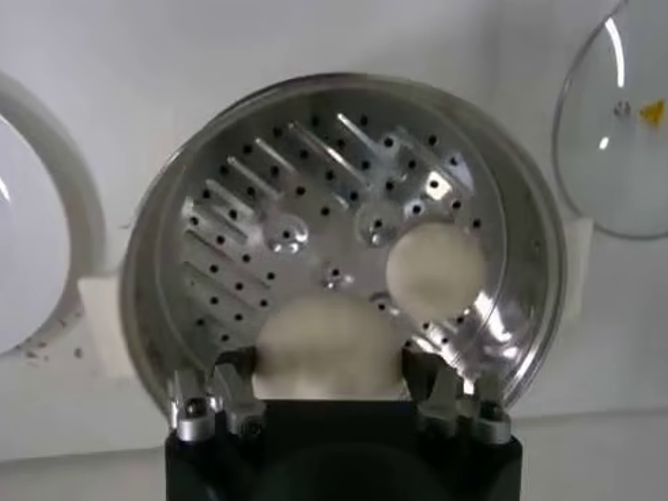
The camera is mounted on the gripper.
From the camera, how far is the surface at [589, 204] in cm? 53.7 cm
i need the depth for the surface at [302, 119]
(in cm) 31.5 cm
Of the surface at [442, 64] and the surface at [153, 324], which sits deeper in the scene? the surface at [442, 64]
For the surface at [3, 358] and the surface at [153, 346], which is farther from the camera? the surface at [3, 358]
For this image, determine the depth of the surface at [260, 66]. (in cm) 44.2 cm
